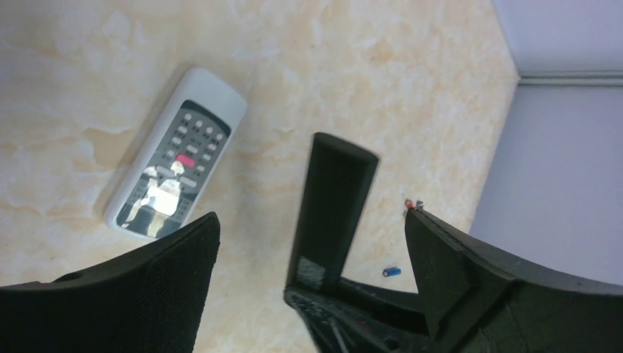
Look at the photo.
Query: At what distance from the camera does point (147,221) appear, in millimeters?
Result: 228 millimeters or so.
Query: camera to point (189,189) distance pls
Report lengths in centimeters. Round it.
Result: 24 centimeters from the camera.
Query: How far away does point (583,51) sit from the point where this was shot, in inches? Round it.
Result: It's 27 inches away.
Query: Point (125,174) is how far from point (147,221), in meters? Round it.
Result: It's about 0.04 meters.
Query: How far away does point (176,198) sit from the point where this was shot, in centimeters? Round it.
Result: The depth is 24 centimeters.
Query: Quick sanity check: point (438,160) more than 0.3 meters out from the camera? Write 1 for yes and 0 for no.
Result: 1
